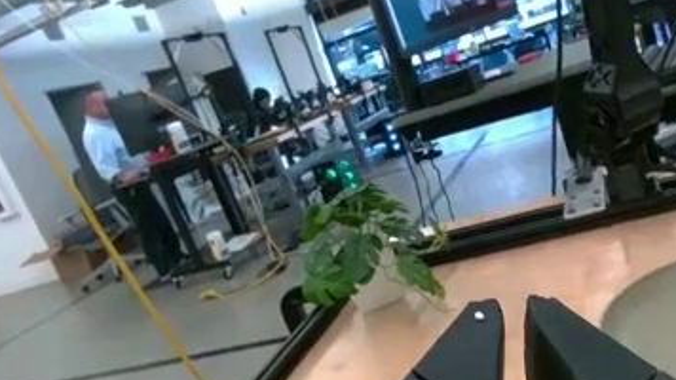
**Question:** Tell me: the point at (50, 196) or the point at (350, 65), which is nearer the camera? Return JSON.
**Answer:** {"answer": "point at (350, 65)"}

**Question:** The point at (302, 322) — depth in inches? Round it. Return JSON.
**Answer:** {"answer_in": 28}

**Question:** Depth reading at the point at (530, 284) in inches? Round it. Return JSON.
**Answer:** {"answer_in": 24}

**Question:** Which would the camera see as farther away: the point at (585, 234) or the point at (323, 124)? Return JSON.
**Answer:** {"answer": "point at (323, 124)"}

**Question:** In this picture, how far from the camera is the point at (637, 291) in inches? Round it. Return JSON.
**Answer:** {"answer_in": 18}

